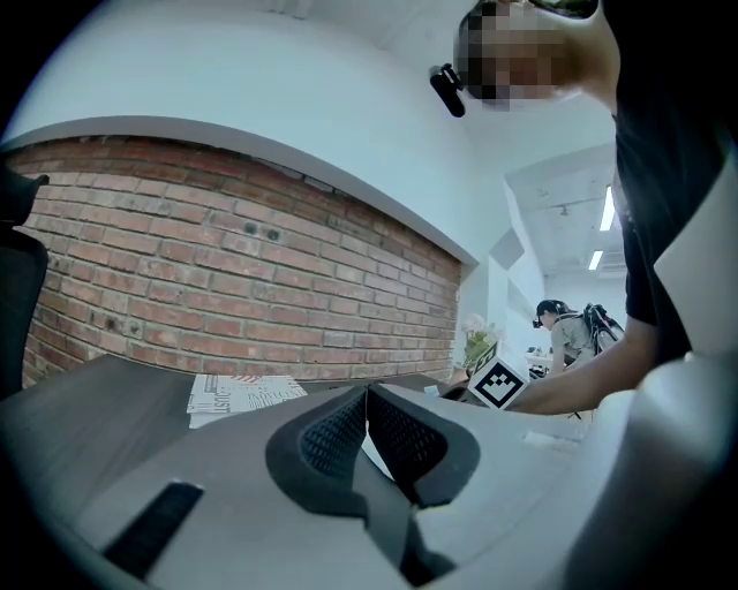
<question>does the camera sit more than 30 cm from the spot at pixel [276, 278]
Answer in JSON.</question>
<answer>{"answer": true}</answer>
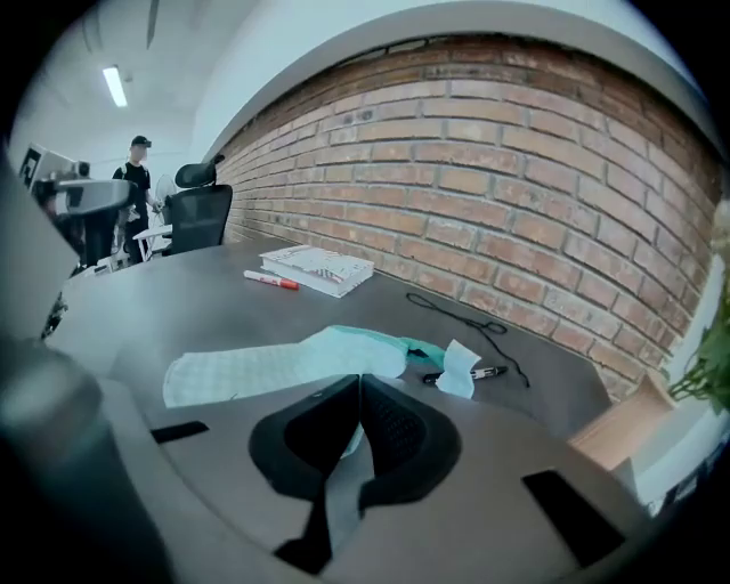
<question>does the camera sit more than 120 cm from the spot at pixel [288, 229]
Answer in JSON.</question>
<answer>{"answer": false}</answer>
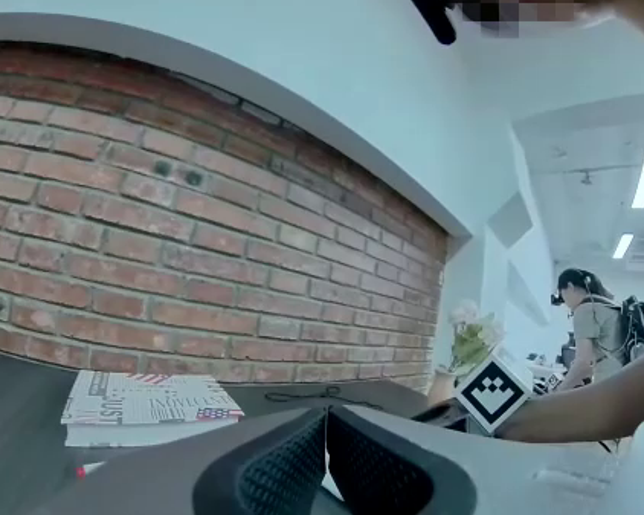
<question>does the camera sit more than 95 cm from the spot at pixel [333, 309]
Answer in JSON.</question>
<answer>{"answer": false}</answer>
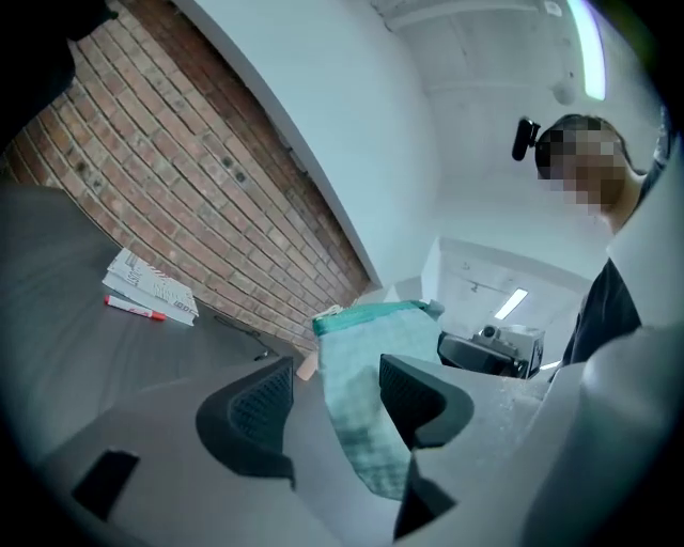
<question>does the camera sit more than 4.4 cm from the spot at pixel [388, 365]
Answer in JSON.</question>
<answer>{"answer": true}</answer>
